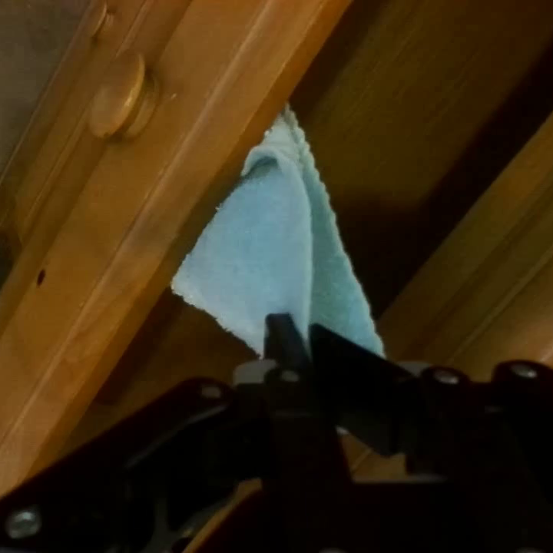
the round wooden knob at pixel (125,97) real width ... 2.9 cm
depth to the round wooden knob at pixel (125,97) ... 25.9 cm
